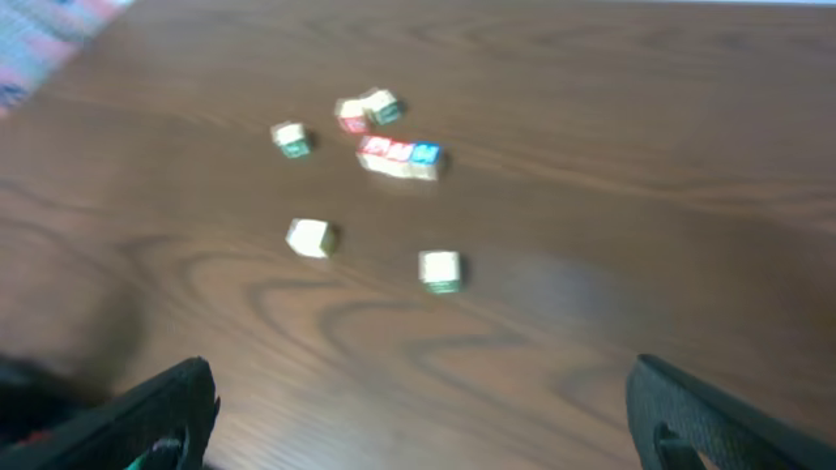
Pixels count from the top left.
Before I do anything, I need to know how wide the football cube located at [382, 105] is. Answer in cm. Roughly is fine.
approximately 4 cm
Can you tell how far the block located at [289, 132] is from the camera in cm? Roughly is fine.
approximately 55 cm
